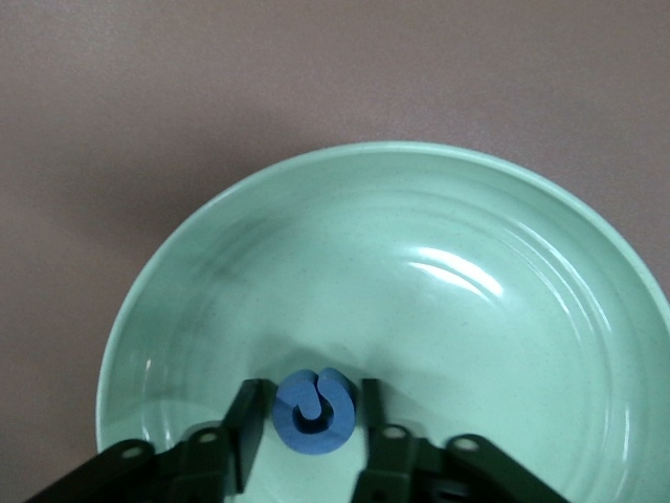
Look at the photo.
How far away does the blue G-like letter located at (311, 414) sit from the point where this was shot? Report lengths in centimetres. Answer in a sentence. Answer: The camera is 14.6 cm from the blue G-like letter located at (311, 414).
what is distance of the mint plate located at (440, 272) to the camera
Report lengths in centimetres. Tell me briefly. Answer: Maybe 14.7 cm.
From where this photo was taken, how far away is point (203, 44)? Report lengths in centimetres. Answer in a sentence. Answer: I'd say 14.4 cm.
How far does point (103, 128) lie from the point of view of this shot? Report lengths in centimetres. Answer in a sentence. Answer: That's 14.8 cm.
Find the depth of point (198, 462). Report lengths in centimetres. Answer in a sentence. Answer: It's 10.3 cm away.
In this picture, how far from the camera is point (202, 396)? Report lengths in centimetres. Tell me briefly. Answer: About 15.3 cm.
